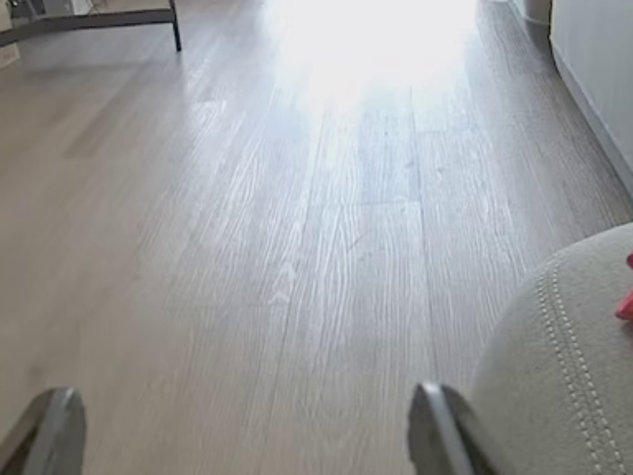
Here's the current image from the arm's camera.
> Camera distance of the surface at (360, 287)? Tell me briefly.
1.12 meters.
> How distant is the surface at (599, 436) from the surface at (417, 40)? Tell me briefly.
Somewhere around 1.93 meters.
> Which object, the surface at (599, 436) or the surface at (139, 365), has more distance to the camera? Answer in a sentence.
The surface at (139, 365) is farther.
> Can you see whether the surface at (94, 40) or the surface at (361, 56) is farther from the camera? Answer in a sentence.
The farther one is the surface at (94, 40).
